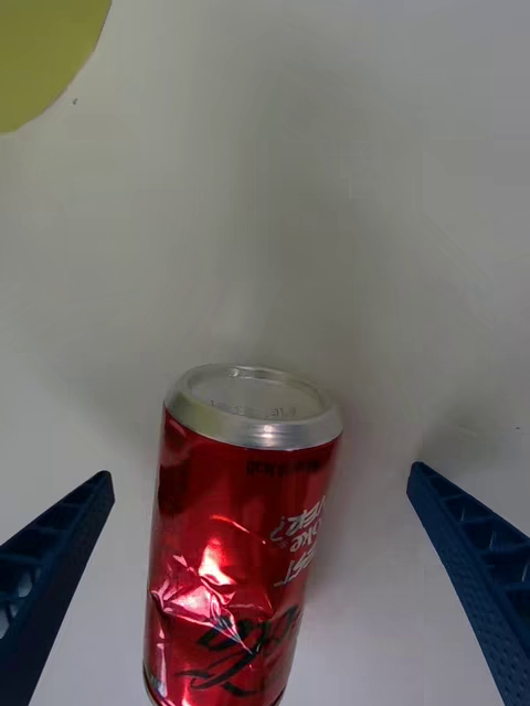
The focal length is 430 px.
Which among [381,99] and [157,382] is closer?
[381,99]

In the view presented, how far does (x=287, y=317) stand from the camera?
147 mm

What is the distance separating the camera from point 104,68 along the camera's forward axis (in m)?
0.155

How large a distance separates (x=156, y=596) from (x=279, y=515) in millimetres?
49

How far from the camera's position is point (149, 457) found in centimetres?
18.3

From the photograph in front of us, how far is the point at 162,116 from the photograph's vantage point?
0.150 m

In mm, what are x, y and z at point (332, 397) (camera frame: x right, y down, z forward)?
(23, 15, 144)

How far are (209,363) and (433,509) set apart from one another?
0.089 m

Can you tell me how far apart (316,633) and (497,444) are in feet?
0.341

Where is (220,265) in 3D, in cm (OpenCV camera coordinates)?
(-1.5, -3.1, 15.3)

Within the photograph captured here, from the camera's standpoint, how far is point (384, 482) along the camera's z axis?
146 millimetres

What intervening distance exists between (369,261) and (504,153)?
0.045m

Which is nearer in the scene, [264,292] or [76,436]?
[264,292]

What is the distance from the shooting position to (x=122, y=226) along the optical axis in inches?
6.53

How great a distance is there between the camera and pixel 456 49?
0.114m

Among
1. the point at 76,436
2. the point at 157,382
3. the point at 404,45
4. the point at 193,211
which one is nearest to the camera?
the point at 404,45

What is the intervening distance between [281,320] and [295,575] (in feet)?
0.258

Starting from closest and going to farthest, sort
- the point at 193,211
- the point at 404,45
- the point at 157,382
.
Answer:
the point at 404,45
the point at 193,211
the point at 157,382

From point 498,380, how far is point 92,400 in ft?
0.517

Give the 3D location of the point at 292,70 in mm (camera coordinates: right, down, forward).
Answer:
(9, -87, 131)

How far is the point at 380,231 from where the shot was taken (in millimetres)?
131

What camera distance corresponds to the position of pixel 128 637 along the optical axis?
0.211 m
